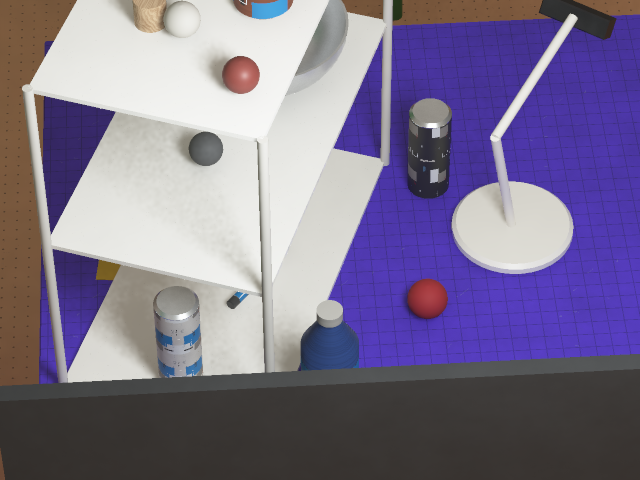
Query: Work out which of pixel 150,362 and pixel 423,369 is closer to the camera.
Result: Going with pixel 423,369.
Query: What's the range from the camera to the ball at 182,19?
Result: I'd estimate 2.73 m.
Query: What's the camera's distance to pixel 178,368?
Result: Looks like 3.02 m.
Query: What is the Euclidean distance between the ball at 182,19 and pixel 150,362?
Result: Roughly 0.52 m.
